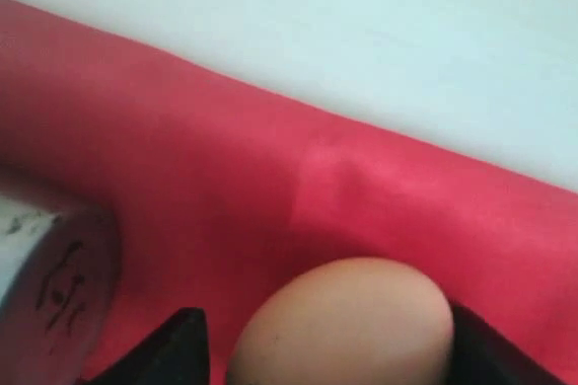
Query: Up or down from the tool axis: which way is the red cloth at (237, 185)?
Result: Up.
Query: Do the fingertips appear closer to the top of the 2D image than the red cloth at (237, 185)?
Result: No.
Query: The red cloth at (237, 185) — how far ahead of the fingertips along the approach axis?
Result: 1.9 centimetres.
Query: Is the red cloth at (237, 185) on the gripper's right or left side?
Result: Left.
